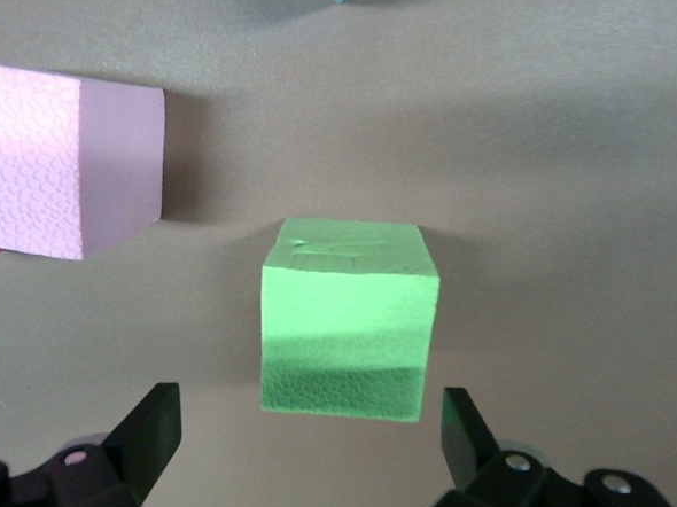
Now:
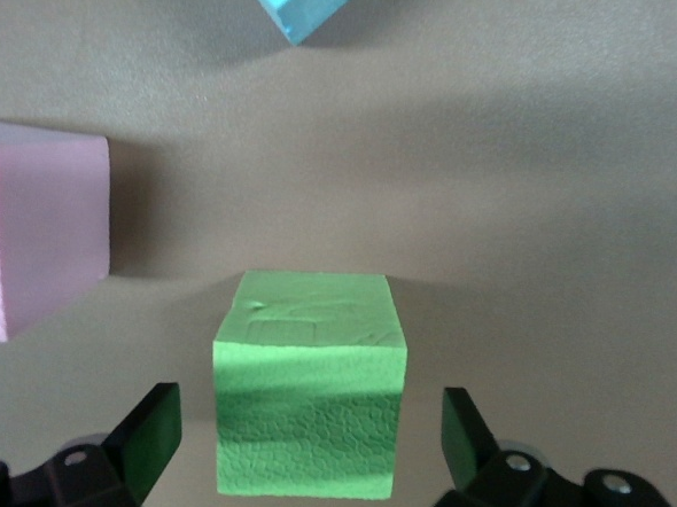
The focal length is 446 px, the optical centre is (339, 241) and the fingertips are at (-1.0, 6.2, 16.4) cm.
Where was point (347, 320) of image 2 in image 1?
[383, 256]
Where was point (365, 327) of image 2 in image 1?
[400, 261]
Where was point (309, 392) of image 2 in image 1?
[348, 317]
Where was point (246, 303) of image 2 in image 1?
[289, 240]
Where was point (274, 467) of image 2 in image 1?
[313, 387]
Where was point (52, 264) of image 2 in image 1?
[117, 197]
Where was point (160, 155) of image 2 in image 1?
[211, 106]
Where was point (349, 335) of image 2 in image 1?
[385, 266]
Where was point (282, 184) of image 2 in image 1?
[323, 135]
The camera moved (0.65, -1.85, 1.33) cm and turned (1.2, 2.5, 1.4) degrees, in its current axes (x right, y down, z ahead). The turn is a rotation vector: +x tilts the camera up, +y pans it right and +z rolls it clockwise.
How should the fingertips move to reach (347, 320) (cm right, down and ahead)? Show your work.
Match in image 1: (383, 256)
Lens distortion: small
With the camera's turn undone = (383, 256) rotated by (-1.2, -2.5, -1.4) degrees = (364, 264)
Parallax in y = 264 - 320 = -56 px
Pixels from centre = 264 - 241 = 23 px
Depth = (focal length * move down - pixels from centre * move ahead) / parallax = (446 * (-1.85) - 23 * 1.33) / (-56) = (-825.1 - 30.59) / (-56) = -855.69 / (-56) = 15.3 cm
Right of the camera = (x - centre x) * depth / focal length = (347 - 339) * 15.3 / 446 = 0.3 cm
Down from the camera = (y - centre y) * depth / focal length = (320 - 241) * 15.3 / 446 = 2.7 cm
Offset = (right, down, depth) - fingertips = (0.3, 2.7, 15.3) - (-1.0, 6.2, 16.4) = (1.3, -3.5, -1.1) cm
If I closed now, would that point be between the fingertips? no
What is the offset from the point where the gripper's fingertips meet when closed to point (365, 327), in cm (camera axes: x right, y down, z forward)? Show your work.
Match in image 1: (400, 261)
Lens distortion: small
With the camera's turn undone = (400, 261) rotated by (-1.2, -2.5, -1.4) degrees = (381, 269)
Parallax in y = 269 - 327 = -58 px
Pixels from centre = 269 - 241 = 28 px
Depth = (focal length * move down - pixels from centre * move ahead) / parallax = (446 * (-1.85) - 28 * 1.33) / (-58) = (-825.1 - 37.24) / (-58) = -862.34 / (-58) = 14.9 cm
Right of the camera = (x - centre x) * depth / focal length = (365 - 339) * 14.9 / 446 = 0.9 cm
Down from the camera = (y - centre y) * depth / focal length = (327 - 241) * 14.9 / 446 = 2.9 cm
Offset = (right, down, depth) - fingertips = (0.9, 2.9, 14.9) - (-1.0, 6.2, 16.4) = (1.9, -3.3, -1.5) cm
If I closed now, would that point be between the fingertips? no
